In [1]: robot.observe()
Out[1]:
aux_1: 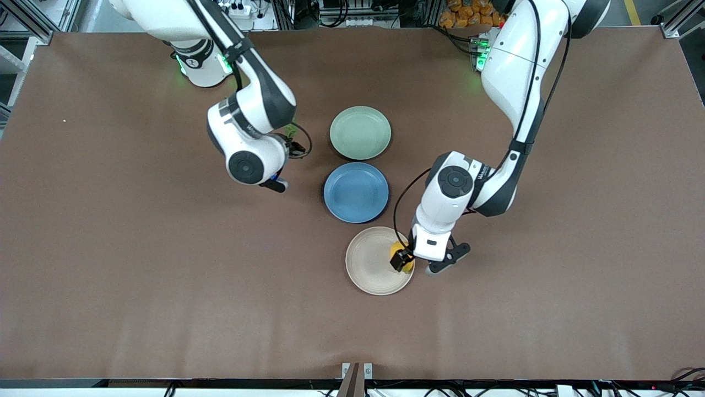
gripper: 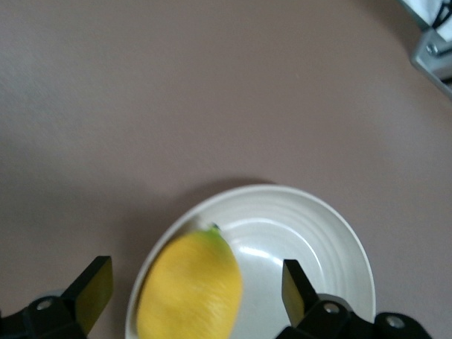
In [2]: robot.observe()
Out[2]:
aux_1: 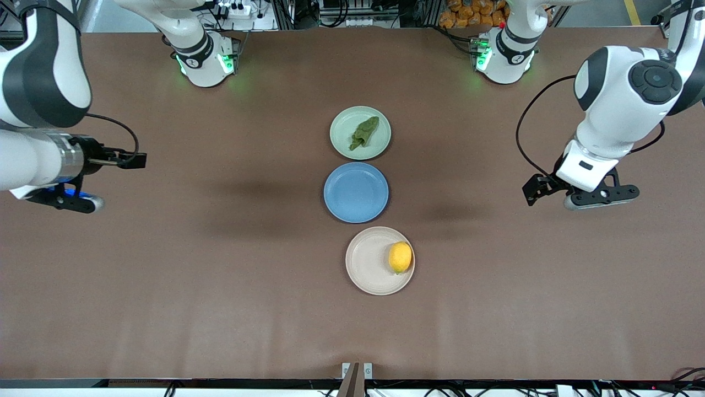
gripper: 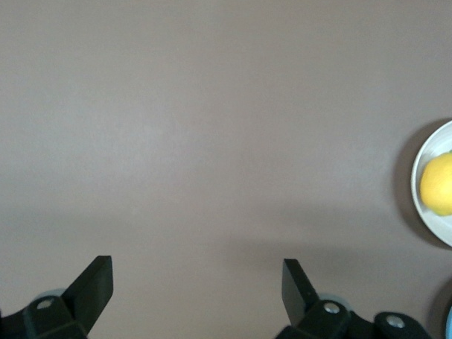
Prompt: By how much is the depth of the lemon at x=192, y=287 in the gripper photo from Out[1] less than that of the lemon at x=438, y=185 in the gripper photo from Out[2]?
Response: 211 millimeters

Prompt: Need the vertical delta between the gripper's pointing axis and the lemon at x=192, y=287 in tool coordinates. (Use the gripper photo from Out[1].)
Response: 6 millimeters down

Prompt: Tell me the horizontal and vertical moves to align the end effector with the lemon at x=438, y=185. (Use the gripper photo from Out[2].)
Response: 297 millimeters right and 16 millimeters up

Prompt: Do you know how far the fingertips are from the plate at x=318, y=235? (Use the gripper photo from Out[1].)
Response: approx. 123 millimeters

